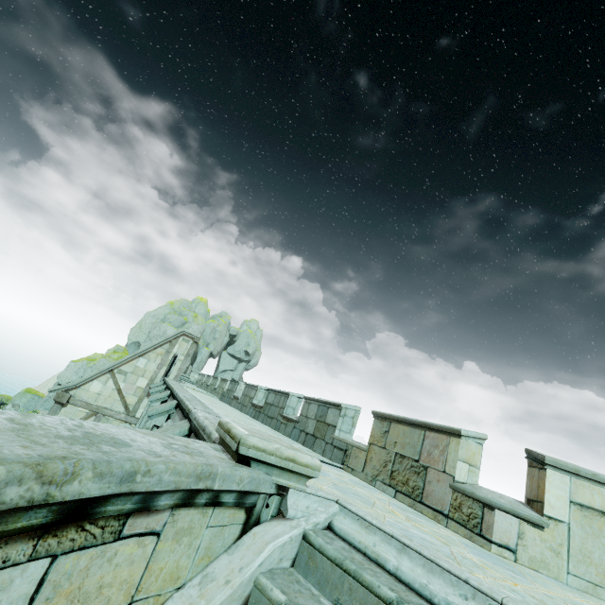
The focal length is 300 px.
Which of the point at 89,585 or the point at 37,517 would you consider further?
the point at 89,585

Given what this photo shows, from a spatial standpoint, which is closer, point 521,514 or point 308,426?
point 521,514

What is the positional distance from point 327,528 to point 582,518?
12.5 ft

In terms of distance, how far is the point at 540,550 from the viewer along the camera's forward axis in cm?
402

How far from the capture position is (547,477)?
14.2ft

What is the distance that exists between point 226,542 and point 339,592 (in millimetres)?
1021

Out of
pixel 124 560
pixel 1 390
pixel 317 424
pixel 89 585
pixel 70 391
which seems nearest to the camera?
pixel 89 585

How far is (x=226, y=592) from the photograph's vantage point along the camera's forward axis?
2.11 meters

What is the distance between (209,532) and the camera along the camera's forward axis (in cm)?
250

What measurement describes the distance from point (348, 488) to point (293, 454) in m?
2.44

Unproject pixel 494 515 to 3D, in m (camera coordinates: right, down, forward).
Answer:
(2.66, 2.95, 4.18)

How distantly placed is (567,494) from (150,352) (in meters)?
20.3

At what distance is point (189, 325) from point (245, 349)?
58.2ft

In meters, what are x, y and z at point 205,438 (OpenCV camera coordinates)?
(-1.32, 1.85, 4.13)

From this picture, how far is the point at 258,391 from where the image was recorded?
14.7 m

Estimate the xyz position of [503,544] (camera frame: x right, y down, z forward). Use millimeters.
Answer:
(2693, 3250, 4055)

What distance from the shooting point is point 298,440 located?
9.34 meters

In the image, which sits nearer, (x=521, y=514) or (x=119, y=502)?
(x=119, y=502)

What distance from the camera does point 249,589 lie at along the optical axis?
228 cm

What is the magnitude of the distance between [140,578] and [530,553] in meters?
4.80

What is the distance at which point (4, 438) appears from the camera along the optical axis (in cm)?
141

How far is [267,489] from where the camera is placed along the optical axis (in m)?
2.81

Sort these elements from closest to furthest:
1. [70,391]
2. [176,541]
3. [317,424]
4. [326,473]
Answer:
[176,541] < [326,473] < [317,424] < [70,391]
